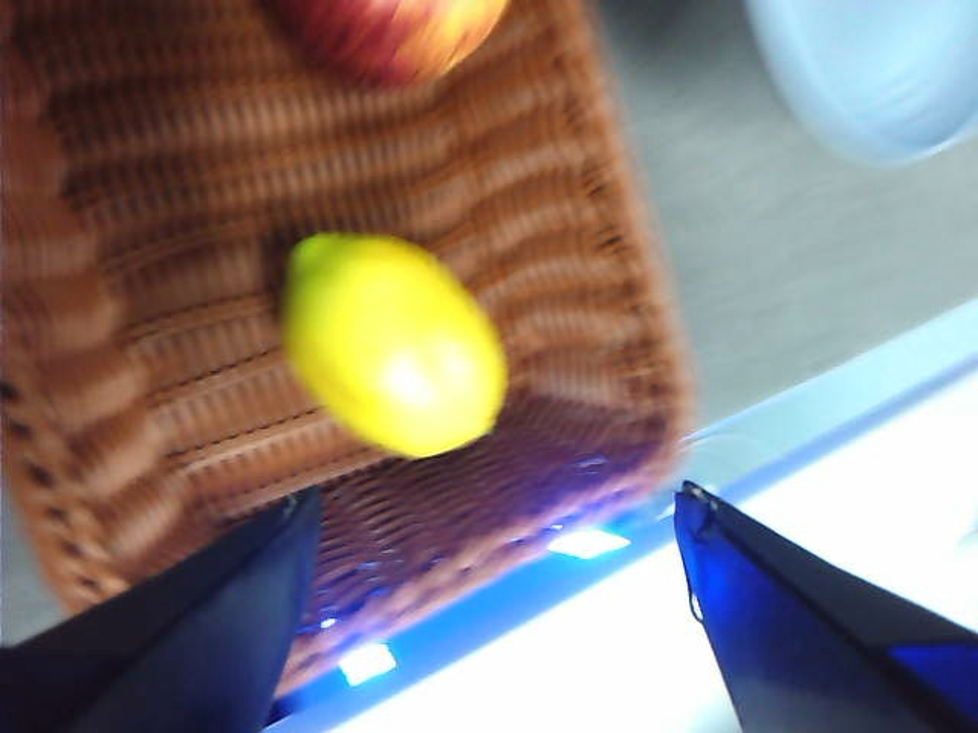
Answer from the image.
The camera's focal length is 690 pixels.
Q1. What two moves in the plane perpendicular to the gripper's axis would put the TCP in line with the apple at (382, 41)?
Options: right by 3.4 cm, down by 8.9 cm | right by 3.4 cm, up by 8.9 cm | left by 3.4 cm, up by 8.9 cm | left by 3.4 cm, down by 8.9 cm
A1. left by 3.4 cm, up by 8.9 cm

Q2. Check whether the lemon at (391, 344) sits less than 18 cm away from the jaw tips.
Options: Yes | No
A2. Yes

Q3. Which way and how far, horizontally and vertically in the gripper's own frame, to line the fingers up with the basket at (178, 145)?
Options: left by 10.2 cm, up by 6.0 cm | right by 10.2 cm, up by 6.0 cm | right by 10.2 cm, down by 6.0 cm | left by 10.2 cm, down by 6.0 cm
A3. left by 10.2 cm, up by 6.0 cm

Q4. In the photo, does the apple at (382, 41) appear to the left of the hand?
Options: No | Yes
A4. Yes

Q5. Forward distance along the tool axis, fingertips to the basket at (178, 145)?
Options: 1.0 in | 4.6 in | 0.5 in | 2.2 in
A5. 4.6 in

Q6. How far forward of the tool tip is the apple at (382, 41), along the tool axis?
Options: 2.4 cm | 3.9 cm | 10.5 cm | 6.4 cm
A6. 10.5 cm

